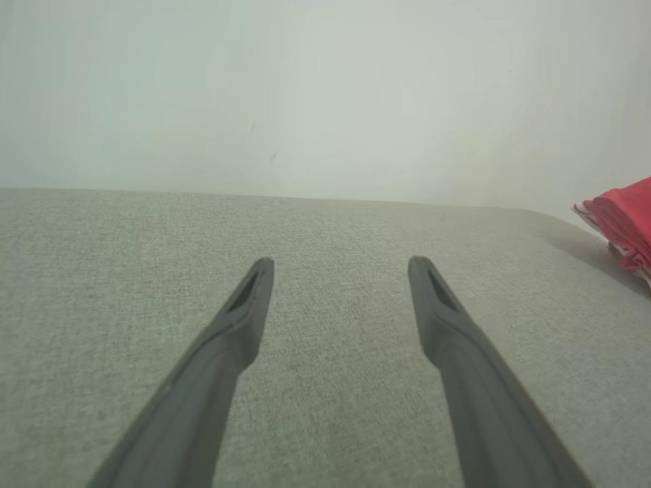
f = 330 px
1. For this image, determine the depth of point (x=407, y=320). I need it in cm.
Approximately 18.1 centimetres.
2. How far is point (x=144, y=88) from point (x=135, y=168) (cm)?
About 9.5 centimetres, straight-line.
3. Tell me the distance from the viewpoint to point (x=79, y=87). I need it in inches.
13.9 inches.
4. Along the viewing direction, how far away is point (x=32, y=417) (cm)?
About 9.7 centimetres from the camera.
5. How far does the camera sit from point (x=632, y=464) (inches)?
Point (x=632, y=464) sits about 5.2 inches away.
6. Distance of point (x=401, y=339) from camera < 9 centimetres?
No
